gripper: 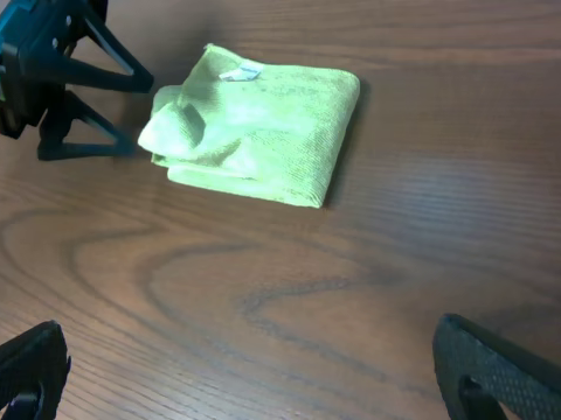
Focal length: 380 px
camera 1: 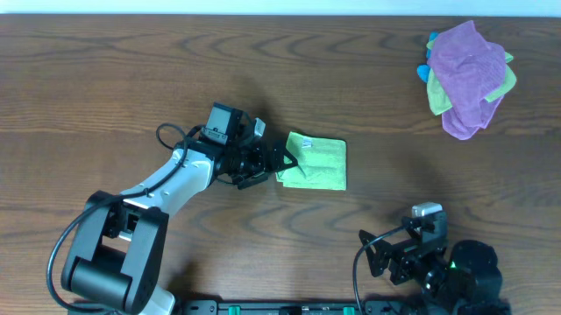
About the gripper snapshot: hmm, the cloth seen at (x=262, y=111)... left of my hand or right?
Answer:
right
